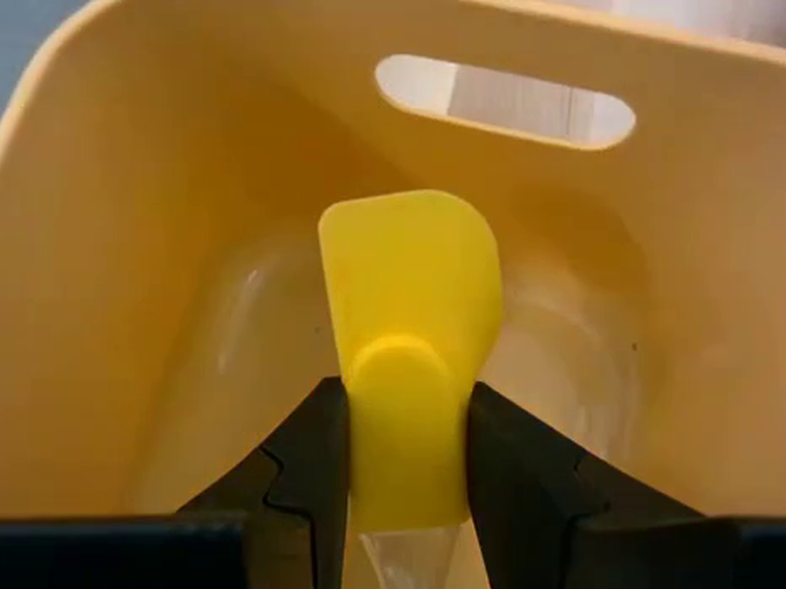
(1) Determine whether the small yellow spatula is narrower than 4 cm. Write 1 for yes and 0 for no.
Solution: 1
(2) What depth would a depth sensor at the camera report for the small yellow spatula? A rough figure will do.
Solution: It's roughly 9 cm from the lens.
